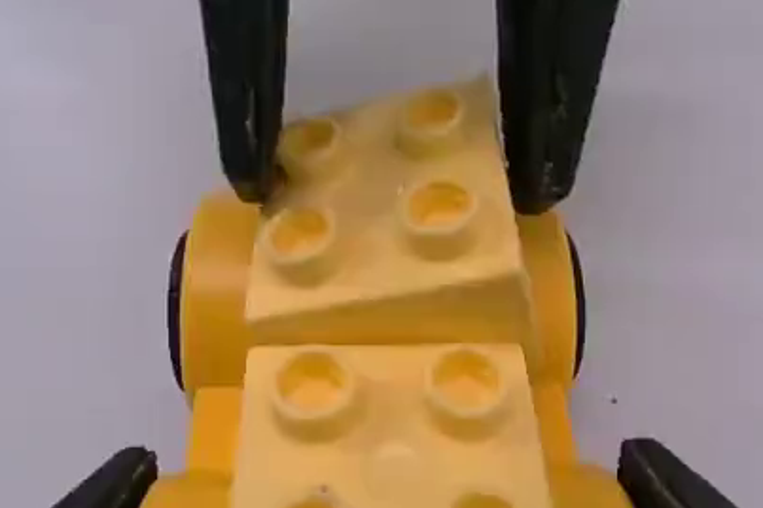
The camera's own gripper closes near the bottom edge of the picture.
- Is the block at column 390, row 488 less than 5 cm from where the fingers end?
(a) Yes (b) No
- (a) Yes
